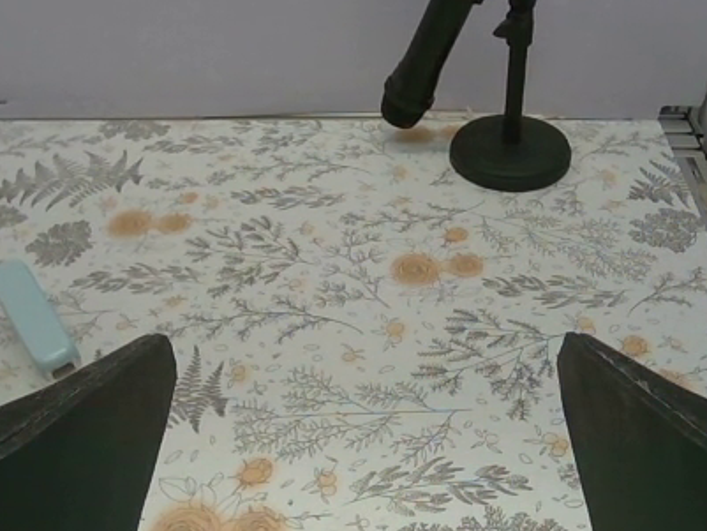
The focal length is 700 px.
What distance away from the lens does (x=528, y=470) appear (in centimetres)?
41.9

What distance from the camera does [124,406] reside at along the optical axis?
0.120m

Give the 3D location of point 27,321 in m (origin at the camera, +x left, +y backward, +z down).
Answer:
(0.224, -0.479, 0.039)

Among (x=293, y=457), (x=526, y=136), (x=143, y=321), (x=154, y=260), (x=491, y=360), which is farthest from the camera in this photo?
(x=526, y=136)

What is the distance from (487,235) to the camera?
58.5 centimetres

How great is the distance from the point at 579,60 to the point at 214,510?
1.837ft

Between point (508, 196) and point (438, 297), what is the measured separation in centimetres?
14.6

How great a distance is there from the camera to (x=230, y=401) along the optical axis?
0.472 metres

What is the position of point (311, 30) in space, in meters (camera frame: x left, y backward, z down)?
(0.044, -0.716, -0.243)

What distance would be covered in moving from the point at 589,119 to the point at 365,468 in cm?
48.5

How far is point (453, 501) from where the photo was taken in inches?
16.04

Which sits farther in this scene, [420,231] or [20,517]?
[420,231]

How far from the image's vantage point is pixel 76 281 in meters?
0.572

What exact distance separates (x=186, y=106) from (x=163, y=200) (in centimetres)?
18.3

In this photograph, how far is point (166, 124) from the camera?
753 millimetres

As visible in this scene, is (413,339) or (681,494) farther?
(413,339)

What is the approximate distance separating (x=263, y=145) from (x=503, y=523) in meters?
0.452

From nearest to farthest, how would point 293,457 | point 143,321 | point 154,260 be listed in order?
point 293,457
point 143,321
point 154,260

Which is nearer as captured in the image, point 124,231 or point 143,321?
point 143,321

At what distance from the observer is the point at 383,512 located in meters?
0.406

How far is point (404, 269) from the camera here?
55.9 centimetres

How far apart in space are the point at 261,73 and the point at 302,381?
40.2 cm

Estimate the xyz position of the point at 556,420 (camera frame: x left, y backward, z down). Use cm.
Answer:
(-13.1, -44.4, 10.0)
